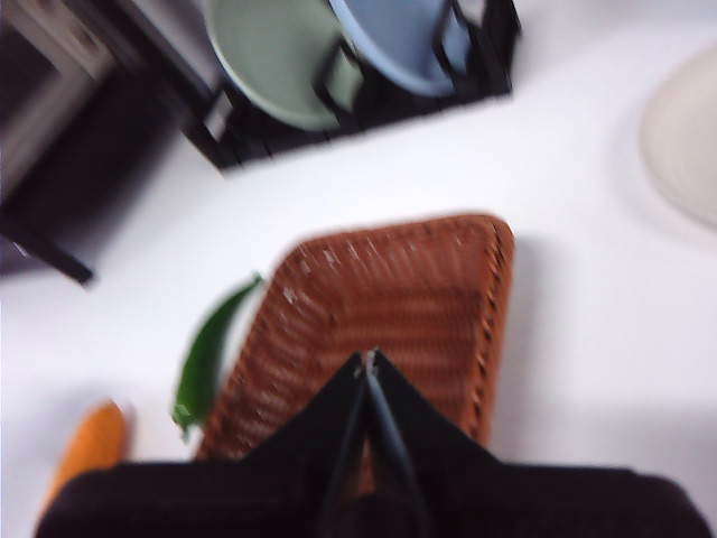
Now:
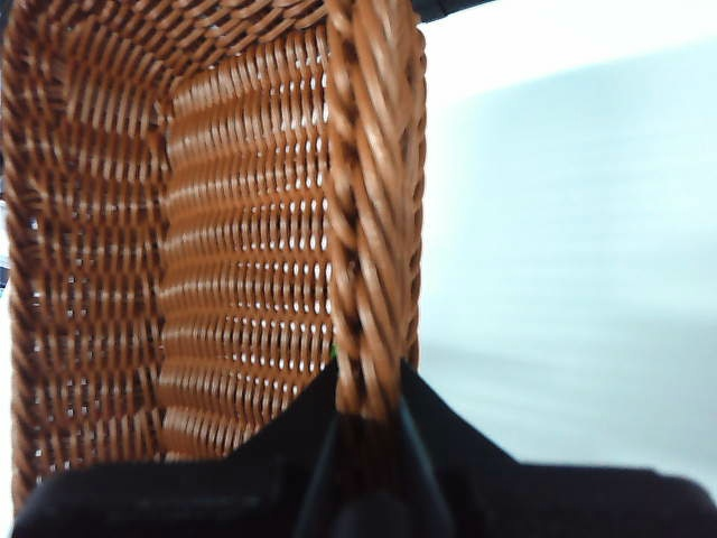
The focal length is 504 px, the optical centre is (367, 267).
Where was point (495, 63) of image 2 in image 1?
[397, 159]
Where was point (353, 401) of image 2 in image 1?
moved
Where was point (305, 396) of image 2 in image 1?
on the gripper
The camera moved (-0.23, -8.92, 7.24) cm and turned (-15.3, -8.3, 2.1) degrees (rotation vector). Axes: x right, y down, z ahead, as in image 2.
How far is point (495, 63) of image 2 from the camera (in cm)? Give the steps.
In image 1: (397, 159)
Lens distortion: small
Without the rotation = (397, 159) rotated by (15.3, 8.3, -2.1) degrees = (472, -1)
Disparity in y = -1 − 63 = -64 px
Pixels from centre = -1 − 267 = -268 px
Depth = (focal length × move down − pixels from centre × move ahead) / disparity = (504 × (-8.92) − (-268) × 7.24) / (-64) = (-4495.68 − (-1940.32)) / (-64) = -2555.36 / (-64) = 39.9 cm
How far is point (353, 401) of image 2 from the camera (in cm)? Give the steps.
In image 1: it moved, so can't triangulate
Depth by eye ≈ 10.4 cm
